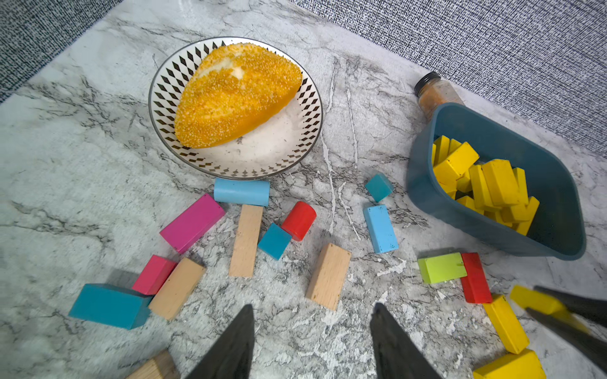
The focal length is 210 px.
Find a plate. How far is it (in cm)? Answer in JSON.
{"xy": [305, 141], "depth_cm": 27.6}
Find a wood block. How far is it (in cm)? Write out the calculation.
Position in the image: (328, 275)
Edges: (314, 270), (344, 281)
Size in pixels = sqrt((344 - 314)^2 + (281 - 270)^2) = 32 px
Physical size: about 3.4 cm
Depth = focal length * physical size / size in pixels = 210 * 3.4 / 32 = 22.3 cm
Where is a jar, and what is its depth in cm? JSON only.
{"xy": [437, 94], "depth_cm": 34.8}
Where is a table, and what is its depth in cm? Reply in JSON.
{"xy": [65, 164], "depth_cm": 23.0}
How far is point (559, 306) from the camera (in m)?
0.176
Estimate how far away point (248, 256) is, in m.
0.227
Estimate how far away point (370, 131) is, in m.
0.340
